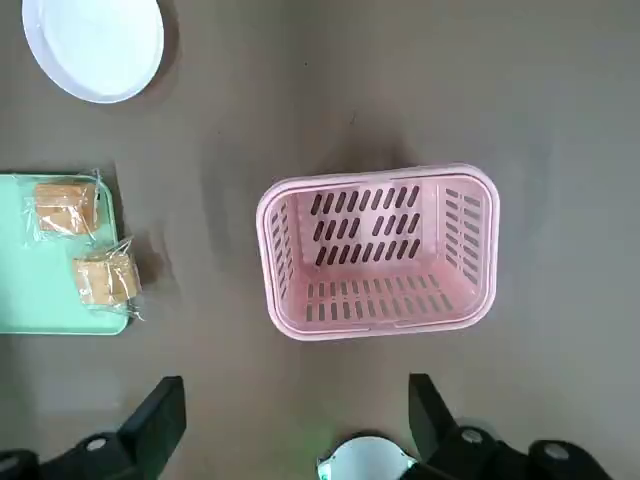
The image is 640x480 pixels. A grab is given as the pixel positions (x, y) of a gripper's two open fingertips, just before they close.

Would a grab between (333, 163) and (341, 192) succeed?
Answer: Yes

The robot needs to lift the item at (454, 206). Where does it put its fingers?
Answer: [[373, 160], [374, 189]]

